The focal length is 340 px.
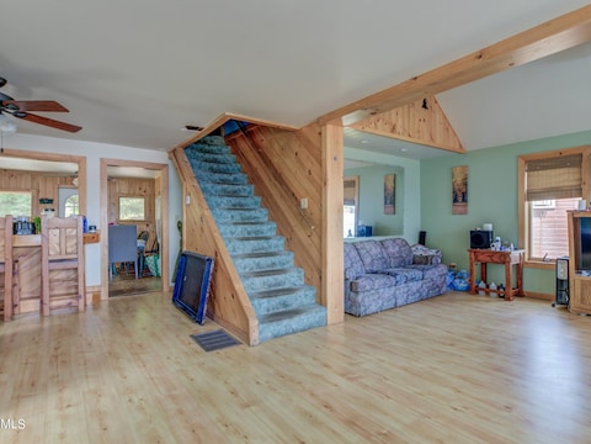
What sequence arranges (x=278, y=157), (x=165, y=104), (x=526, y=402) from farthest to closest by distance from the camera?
(x=278, y=157) > (x=165, y=104) > (x=526, y=402)

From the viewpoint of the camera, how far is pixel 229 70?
281 centimetres

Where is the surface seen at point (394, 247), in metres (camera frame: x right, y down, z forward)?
(1.74, 0.44, 5.93)

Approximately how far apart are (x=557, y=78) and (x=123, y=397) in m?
5.81

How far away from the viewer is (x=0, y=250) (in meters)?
4.51

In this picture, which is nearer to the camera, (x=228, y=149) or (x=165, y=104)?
(x=165, y=104)

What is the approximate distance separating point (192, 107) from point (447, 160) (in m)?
4.92

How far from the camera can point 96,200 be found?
5.61 metres

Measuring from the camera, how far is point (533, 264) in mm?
5322

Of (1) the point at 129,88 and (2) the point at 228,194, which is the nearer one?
(1) the point at 129,88

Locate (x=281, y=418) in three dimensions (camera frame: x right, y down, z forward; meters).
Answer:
(-0.09, 1.26, 2.23)

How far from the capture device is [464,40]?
2242 mm

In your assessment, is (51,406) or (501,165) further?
(501,165)

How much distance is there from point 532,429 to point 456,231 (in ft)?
16.0

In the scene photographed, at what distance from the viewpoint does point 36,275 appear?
502 centimetres

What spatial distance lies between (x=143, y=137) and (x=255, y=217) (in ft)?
6.52

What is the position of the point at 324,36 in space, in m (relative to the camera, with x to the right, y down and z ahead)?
(0.19, -1.21, 2.23)

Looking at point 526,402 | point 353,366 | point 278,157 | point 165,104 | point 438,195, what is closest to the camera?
point 526,402

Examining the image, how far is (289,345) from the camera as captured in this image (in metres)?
3.49

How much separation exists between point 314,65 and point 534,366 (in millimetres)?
3110

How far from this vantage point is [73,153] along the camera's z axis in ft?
17.9

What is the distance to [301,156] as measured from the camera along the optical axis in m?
4.55

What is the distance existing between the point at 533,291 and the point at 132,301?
20.9 ft
